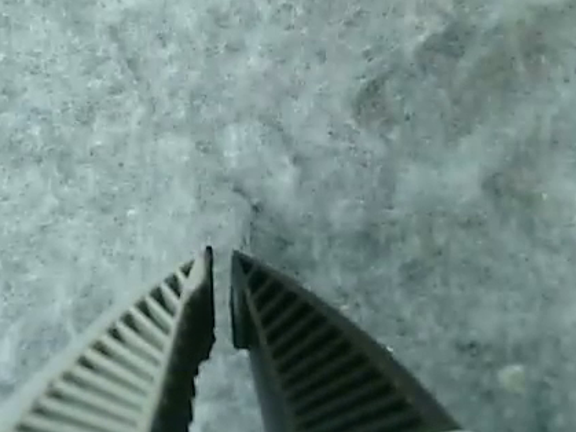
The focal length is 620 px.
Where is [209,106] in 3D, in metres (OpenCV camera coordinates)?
(-0.019, -0.027, 0.152)

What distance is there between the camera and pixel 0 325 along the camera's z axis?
14.4 centimetres

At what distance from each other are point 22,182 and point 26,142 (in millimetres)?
10

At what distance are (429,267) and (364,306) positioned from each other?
0.018m

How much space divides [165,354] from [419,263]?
68mm

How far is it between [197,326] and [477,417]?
68 millimetres

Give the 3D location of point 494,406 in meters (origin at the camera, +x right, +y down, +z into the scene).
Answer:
(0.045, 0.042, 0.139)

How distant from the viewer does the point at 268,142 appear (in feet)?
0.494

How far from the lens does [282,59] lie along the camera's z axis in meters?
0.154

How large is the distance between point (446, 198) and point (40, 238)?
0.097 metres

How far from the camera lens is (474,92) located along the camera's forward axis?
0.152m

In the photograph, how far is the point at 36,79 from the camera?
0.507ft

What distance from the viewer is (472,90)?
0.499 feet

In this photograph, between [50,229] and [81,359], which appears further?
[50,229]

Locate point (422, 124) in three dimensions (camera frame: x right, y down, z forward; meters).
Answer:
(0.033, -0.022, 0.151)

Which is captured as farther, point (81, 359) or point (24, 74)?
point (24, 74)

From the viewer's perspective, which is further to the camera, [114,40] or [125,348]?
[114,40]

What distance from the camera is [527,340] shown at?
14.2 centimetres

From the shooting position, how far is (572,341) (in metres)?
0.141

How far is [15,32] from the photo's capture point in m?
0.157

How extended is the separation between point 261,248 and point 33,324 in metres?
0.055
